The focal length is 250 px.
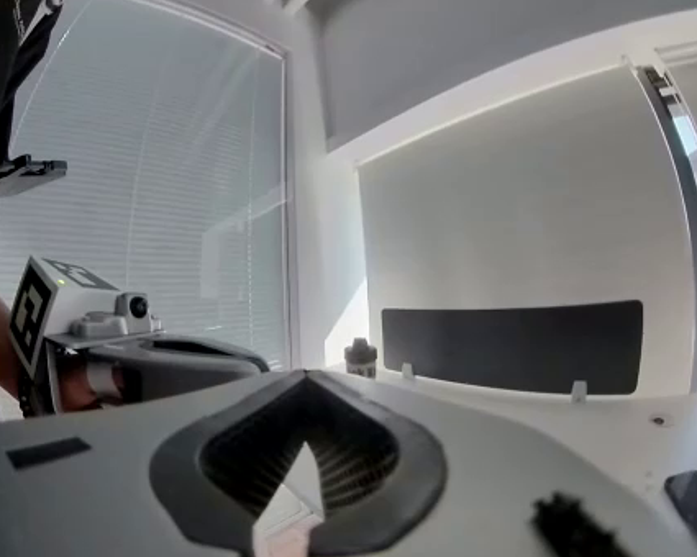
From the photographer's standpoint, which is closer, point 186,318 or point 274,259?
point 186,318

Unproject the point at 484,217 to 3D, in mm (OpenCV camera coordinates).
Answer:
(511, -215, 859)

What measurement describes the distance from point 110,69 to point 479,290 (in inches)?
60.93

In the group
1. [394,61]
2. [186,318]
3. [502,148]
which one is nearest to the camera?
[186,318]

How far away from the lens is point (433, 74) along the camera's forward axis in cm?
78.7

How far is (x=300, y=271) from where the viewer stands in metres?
0.98

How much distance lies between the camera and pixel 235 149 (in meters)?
0.79

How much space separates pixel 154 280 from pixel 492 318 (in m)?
1.00

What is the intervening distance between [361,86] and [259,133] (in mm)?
592

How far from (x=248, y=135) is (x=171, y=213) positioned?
46.1 cm

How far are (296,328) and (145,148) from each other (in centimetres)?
84.8

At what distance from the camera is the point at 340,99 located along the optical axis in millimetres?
1108

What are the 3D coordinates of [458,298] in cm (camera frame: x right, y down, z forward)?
(42.4, 8.4, 93.9)

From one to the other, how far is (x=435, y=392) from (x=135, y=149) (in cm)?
122.3

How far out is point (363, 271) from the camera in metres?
1.26

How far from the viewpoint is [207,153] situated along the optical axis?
0.71m

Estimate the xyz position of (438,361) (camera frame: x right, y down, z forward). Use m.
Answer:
(0.302, 0.277, 0.810)

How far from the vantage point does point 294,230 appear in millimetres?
967

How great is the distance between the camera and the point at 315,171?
1.06 m

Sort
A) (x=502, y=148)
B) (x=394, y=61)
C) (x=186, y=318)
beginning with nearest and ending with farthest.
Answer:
1. (x=186, y=318)
2. (x=502, y=148)
3. (x=394, y=61)

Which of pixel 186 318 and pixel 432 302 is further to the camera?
pixel 432 302

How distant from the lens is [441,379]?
804 mm
